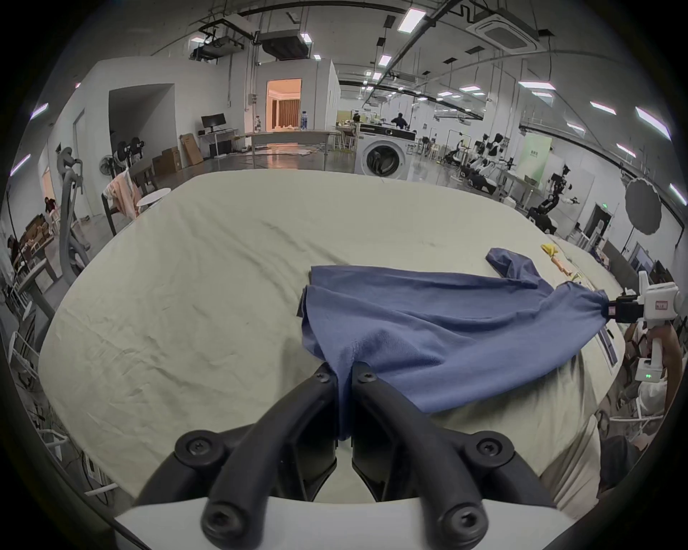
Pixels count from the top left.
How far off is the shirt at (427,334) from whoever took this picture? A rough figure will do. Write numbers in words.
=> twenty-four centimetres
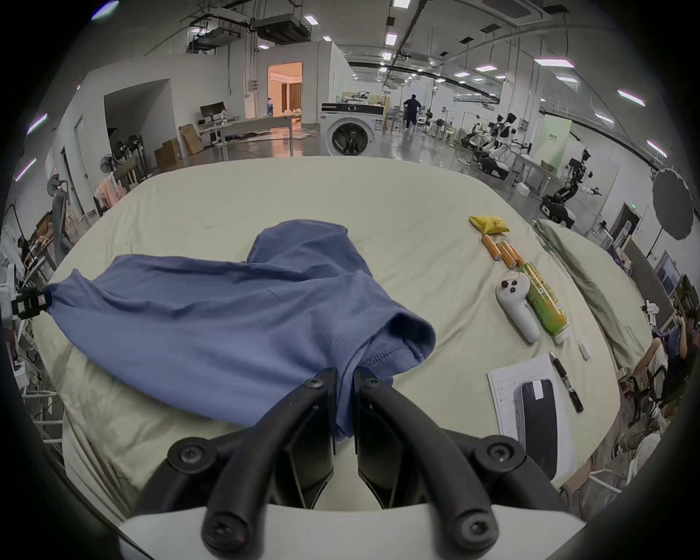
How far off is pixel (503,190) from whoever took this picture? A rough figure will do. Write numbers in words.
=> two hundred eighty-seven centimetres
